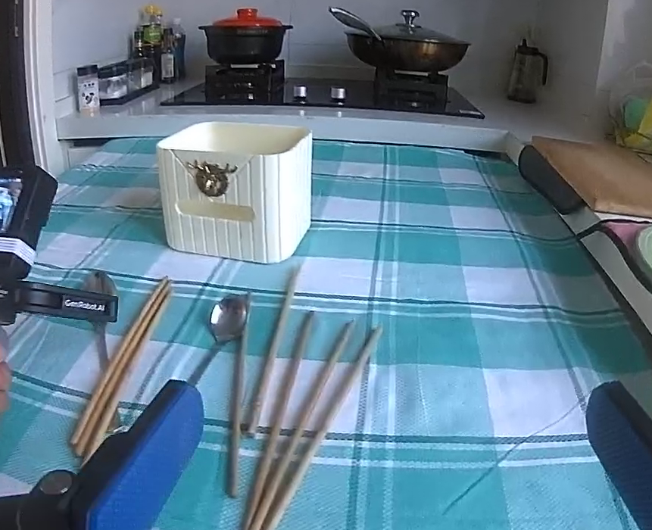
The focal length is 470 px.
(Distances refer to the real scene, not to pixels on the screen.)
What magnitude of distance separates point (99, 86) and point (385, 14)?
2.891 feet

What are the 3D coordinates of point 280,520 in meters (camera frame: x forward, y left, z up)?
(0.255, 0.032, -0.156)

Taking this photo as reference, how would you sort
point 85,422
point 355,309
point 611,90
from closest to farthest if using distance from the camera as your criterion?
point 85,422
point 355,309
point 611,90

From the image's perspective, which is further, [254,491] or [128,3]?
[128,3]

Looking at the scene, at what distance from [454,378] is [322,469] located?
0.139 metres

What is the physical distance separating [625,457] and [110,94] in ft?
4.071

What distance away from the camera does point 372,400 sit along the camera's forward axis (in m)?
0.349

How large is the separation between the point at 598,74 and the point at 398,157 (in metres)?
0.536

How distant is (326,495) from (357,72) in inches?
53.79

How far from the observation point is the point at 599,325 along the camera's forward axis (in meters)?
0.416

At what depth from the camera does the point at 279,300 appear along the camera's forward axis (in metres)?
0.463

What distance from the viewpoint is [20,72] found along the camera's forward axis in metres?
0.825

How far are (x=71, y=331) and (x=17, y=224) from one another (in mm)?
181

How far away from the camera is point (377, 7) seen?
1297mm

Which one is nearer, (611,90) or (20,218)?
(20,218)

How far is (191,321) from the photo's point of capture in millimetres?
432

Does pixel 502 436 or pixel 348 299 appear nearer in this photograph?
pixel 502 436

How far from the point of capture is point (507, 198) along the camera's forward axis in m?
0.711

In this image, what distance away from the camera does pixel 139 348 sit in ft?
1.282

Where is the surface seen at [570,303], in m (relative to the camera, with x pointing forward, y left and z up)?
(0.453, -0.262, -0.044)

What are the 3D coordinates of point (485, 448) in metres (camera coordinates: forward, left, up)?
(0.301, -0.110, -0.133)

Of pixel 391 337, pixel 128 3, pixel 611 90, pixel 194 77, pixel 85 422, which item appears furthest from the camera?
pixel 194 77

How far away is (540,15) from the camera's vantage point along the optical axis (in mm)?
1201
